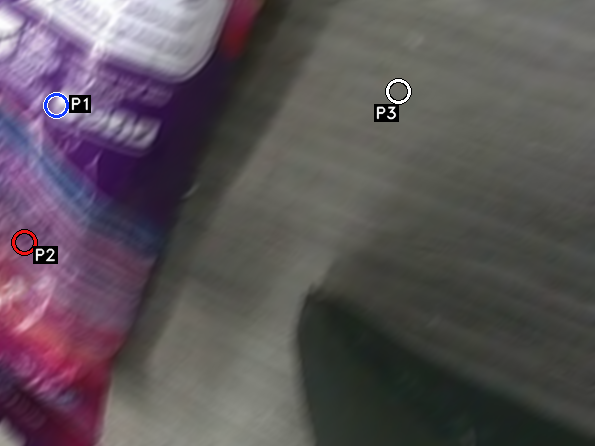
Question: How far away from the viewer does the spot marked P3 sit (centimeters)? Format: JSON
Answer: {"result_cm": 14.5}

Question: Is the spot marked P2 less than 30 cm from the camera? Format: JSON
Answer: {"result": true}

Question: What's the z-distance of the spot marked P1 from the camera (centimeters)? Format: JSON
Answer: {"result_cm": 13.6}

